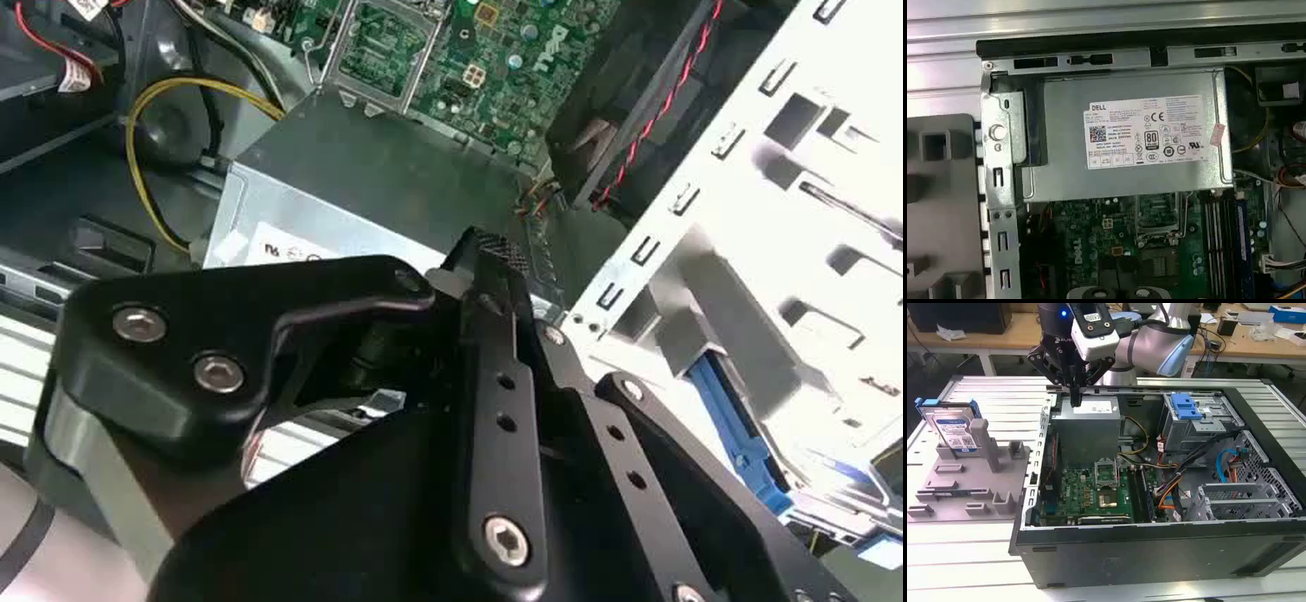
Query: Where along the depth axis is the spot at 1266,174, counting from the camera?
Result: Somewhere near 36.9 cm.
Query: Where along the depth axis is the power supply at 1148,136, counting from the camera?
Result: Somewhere near 22.2 cm.
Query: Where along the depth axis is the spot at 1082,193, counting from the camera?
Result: Somewhere near 21.9 cm.
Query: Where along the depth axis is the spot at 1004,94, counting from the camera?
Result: Somewhere near 20.4 cm.
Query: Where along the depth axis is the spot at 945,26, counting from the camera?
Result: Somewhere near 37.0 cm.
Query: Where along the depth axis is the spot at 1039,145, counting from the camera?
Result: Somewhere near 21.3 cm.
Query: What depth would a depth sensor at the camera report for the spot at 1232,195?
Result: Somewhere near 35.3 cm.
